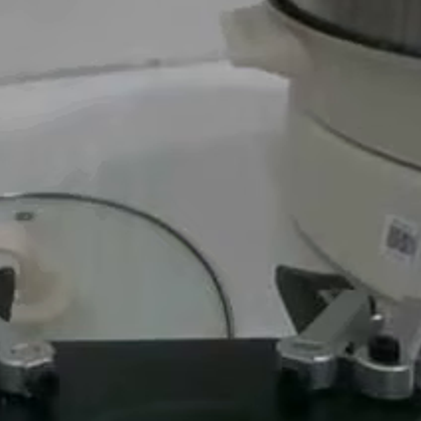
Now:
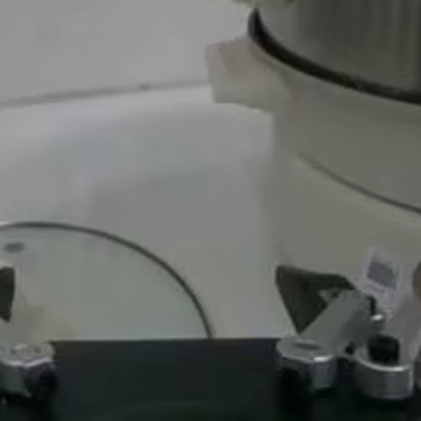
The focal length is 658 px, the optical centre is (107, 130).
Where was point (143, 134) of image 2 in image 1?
[155, 108]
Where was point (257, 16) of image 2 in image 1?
out of view
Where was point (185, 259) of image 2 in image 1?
[198, 229]
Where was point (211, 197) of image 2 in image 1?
[223, 169]
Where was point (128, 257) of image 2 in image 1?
[139, 227]
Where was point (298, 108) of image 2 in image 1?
[317, 72]
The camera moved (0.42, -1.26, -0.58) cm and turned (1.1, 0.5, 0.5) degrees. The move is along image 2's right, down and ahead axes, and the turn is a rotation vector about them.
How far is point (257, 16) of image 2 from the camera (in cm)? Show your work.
Match in image 1: out of view, so can't triangulate
Depth by eye ≈ 39.4 cm
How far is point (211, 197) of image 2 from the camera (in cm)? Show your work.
Match in image 1: (223, 169)
Lens distortion: small
With the camera's turn undone = (223, 169) rotated by (-1.1, -0.5, -0.5) degrees = (218, 181)
Disparity in y = 181 - 197 = -16 px
Pixels from centre = 181 - 130 = 51 px
Depth = (focal length · move down - pixels from centre · move ahead) / disparity = (658 · (-1.26) - 51 · (-0.58)) / (-16) = (-829.08 - (-29.58)) / (-16) = -799.5 / (-16) = 50.0 cm
